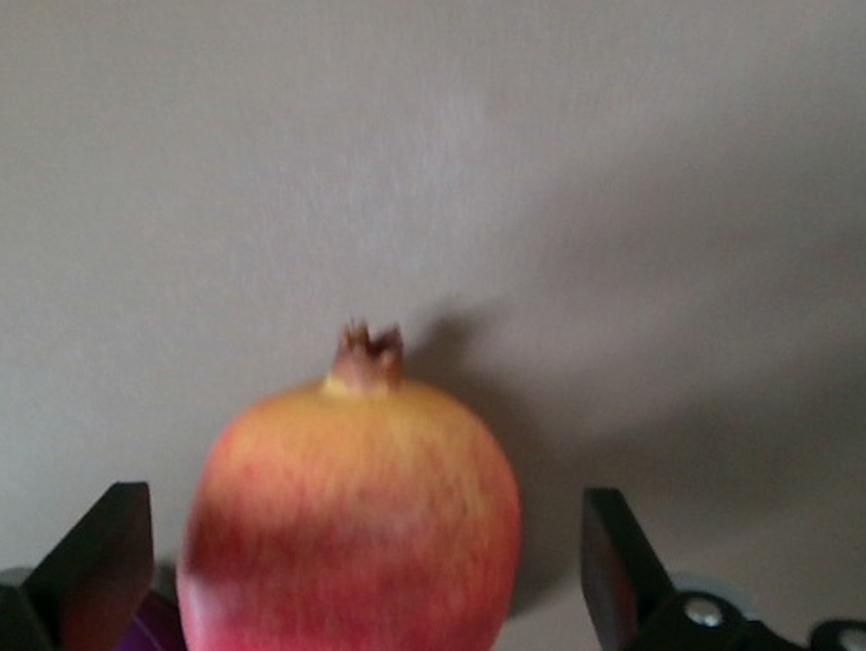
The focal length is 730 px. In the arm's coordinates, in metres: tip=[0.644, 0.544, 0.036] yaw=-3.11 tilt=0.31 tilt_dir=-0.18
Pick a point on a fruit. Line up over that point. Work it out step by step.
Fruit: pixel (354, 527)
Going straight down, the gripper lands at: (372, 504)
Offset right in the picture ~ 0.007 m, after correcting for the viewing angle (in raw pixels, the point is left of the landing spot)
Offset up in the picture ~ 0.008 m, after correcting for the viewing angle (in raw pixels, the point is below the landing spot)
Picture right, in the arm's axes = (cos(yaw), sin(yaw)) = (cos(-3.11), sin(-3.11)) = (-1.000, -0.032)
Picture up, in the arm's axes = (-sin(yaw), cos(yaw)) = (0.032, -1.000)
Move = offset right * picture right + offset up * picture up = 0.007 * (-1.000, -0.032) + 0.008 * (0.032, -1.000) = (-0.007, -0.008) m
Target = tip + move = (0.644, 0.544) + (-0.007, -0.008) = (0.637, 0.536) m
Length of the move = sqrt((-0.007)**2 + (-0.008)**2) = 0.011 m
Lined up before moving (within 0.02 m)? 0.011 < 0.02, so yes
